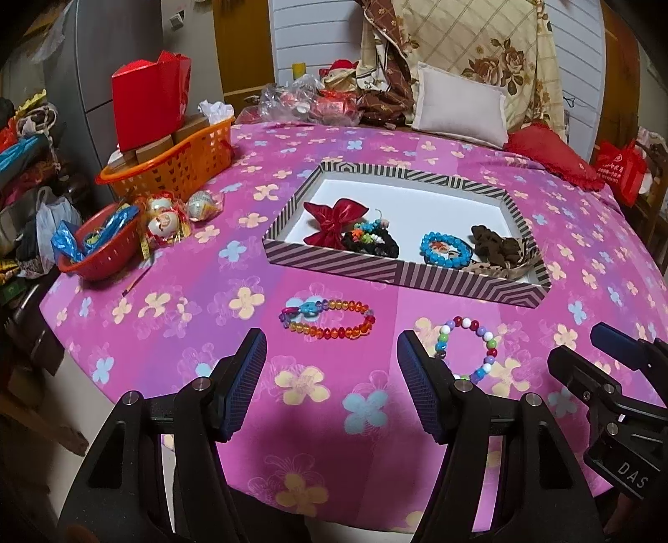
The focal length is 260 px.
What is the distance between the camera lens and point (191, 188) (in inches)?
17.59

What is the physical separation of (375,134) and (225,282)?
2.047ft

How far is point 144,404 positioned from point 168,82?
0.514 meters

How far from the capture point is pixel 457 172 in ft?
1.550

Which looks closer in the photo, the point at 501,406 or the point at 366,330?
the point at 501,406

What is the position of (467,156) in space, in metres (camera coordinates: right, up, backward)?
(0.341, 0.293, -0.528)

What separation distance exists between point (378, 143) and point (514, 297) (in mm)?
519

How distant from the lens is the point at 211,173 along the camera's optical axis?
0.497m

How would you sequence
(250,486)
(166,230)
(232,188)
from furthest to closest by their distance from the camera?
(232,188), (166,230), (250,486)

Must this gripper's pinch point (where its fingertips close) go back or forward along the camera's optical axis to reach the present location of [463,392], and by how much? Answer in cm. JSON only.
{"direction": "back", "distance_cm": 6.1}

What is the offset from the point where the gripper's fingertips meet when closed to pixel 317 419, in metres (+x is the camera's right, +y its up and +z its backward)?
(-0.010, -0.078, -0.045)

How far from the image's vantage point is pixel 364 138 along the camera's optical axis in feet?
2.106

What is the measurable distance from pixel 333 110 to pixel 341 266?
811 millimetres

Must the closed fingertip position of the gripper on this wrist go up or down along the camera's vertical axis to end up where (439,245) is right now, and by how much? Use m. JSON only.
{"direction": "up", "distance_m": 0.069}

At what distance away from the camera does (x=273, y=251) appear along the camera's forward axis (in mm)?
282

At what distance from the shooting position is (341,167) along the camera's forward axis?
1.377 feet

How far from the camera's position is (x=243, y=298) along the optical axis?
0.265m

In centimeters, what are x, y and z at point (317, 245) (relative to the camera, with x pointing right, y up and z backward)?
(-1.5, 3.1, -28.8)

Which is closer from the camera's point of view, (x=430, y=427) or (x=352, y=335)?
(x=430, y=427)

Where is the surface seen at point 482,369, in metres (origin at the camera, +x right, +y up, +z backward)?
(0.132, -0.084, -0.185)

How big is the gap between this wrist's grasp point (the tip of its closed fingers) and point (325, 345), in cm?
9.7

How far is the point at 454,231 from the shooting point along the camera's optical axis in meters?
0.329

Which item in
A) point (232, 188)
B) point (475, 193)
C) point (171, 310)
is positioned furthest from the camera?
point (232, 188)

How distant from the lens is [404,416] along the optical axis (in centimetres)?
17.3

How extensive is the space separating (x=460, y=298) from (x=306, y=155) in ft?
1.536

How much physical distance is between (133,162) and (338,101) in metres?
0.785

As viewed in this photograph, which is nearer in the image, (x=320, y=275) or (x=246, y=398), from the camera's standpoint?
(x=246, y=398)
